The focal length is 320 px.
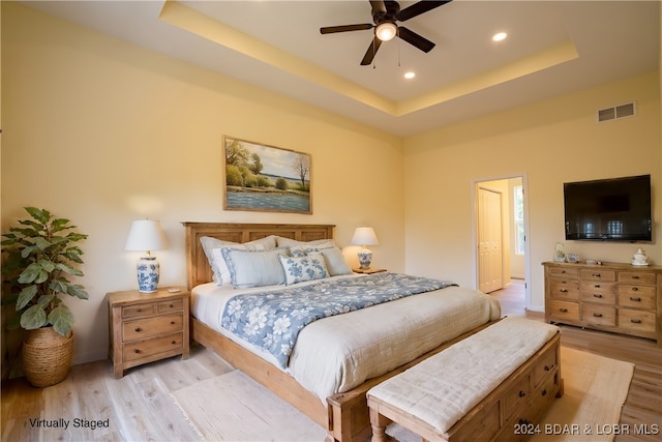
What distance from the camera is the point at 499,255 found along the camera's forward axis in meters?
6.33

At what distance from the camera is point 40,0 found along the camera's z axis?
263 cm

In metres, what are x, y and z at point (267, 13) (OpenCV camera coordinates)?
(-0.62, -2.01, 3.06)

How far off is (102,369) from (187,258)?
1202 mm

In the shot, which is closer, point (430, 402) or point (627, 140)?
point (430, 402)

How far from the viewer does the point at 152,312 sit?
2799 mm

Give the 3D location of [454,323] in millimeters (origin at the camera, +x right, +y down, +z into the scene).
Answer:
(963, 798, 2461)

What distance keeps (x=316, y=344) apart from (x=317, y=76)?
3.38 metres

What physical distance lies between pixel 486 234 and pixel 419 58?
3507mm

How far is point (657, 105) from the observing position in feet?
12.4

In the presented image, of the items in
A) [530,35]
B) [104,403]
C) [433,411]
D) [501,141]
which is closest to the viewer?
[433,411]

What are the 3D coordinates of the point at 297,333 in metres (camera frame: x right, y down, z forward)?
(-0.21, 0.69, 1.94)

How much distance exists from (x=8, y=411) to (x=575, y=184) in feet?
19.9

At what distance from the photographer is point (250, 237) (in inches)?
156

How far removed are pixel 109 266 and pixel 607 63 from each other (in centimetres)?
575

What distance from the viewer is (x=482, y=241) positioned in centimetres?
567

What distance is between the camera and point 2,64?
2602 mm

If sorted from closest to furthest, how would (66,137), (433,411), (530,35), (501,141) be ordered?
(433,411)
(66,137)
(530,35)
(501,141)

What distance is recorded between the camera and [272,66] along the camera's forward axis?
361cm

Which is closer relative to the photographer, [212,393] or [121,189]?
[212,393]

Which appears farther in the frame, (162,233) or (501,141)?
(501,141)

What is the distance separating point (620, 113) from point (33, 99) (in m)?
6.37

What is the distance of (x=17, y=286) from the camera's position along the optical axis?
8.36 ft
